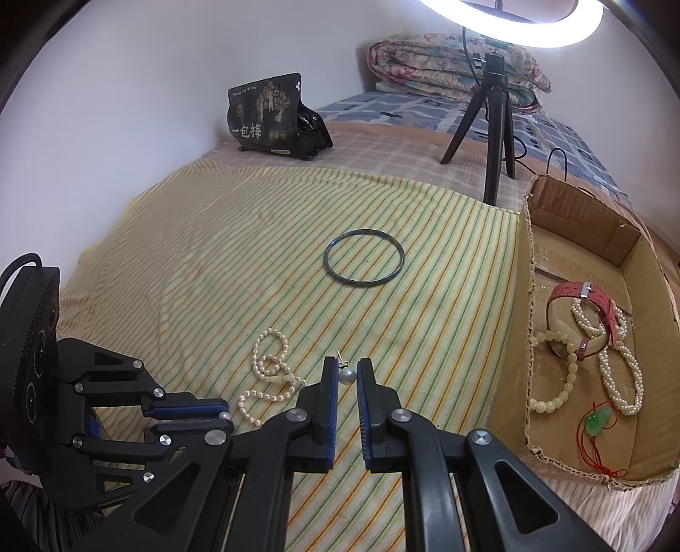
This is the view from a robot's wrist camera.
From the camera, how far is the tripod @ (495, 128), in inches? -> 8.6
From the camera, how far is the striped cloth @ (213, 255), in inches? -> 10.0
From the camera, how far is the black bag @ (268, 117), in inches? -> 14.2
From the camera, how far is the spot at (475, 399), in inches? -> 5.5
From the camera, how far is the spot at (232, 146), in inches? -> 19.5
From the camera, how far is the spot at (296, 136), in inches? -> 13.7
